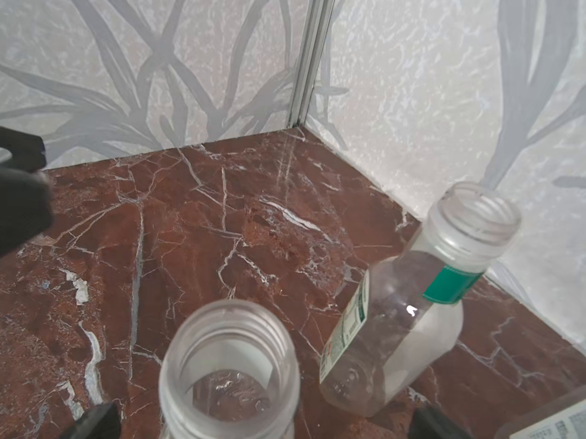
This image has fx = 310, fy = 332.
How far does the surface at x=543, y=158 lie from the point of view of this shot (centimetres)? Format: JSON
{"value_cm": 41.7}
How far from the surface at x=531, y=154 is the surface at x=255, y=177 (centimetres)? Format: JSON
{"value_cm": 36.7}
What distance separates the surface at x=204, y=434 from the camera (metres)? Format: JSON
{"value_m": 0.080}
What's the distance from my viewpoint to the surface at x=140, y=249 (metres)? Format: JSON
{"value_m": 0.351}
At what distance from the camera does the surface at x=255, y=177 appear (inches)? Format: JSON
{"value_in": 19.9}
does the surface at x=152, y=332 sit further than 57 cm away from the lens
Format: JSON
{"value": false}
